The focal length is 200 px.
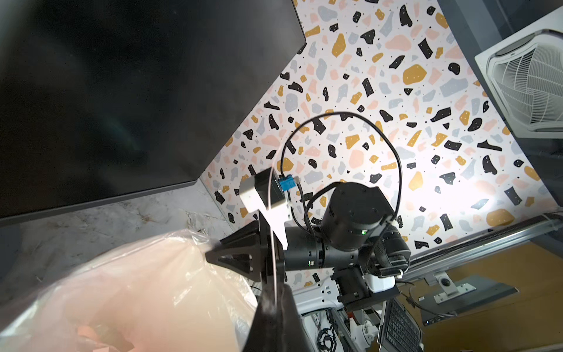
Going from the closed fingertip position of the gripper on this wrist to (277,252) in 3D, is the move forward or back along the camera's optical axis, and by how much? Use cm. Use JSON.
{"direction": "forward", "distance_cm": 15.1}

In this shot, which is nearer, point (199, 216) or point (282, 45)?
point (282, 45)

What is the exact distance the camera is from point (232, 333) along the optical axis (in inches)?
10.78

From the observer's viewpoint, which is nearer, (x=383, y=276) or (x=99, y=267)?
(x=99, y=267)

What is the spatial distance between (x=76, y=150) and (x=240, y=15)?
202 millimetres

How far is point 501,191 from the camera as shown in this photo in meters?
0.59

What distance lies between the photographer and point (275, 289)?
3.61 inches

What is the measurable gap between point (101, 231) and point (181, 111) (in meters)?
0.36

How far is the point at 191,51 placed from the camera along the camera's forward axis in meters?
0.20

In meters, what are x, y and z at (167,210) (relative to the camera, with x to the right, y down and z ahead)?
(-0.326, 0.075, 0.583)

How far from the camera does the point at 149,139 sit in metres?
0.24

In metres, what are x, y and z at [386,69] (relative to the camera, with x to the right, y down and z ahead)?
(0.333, -0.329, 0.609)

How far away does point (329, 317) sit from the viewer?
0.93 metres

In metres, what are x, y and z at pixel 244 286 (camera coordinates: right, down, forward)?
(-0.049, 0.139, 0.285)

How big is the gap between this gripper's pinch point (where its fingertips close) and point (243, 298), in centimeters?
22.0

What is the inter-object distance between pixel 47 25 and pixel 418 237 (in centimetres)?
86.9

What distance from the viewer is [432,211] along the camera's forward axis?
647 millimetres

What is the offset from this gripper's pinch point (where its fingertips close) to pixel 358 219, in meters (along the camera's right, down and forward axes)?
(0.085, -0.014, 0.114)

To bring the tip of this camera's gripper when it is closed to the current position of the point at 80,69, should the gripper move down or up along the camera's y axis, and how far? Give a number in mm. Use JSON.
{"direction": "up", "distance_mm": 127}

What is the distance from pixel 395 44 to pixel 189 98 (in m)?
0.65

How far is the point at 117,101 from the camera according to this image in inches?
7.05

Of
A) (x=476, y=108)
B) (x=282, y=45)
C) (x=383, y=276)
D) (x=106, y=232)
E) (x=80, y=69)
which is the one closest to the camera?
(x=80, y=69)

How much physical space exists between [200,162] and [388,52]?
62.7cm

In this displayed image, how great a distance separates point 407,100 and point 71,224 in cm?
89.5

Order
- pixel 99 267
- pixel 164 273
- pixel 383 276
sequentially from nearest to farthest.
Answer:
pixel 99 267 → pixel 164 273 → pixel 383 276

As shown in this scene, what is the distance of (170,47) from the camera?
0.582 ft

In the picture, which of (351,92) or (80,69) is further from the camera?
(351,92)
